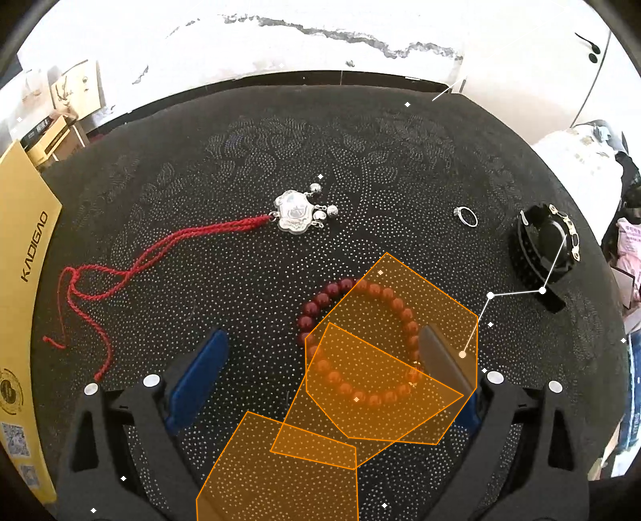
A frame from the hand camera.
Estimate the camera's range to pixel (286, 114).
21.4 cm.
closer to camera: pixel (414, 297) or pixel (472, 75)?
Pixel (414, 297).
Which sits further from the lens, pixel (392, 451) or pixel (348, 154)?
Pixel (348, 154).
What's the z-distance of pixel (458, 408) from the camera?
6.4 cm.
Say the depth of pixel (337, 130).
20.2 cm.
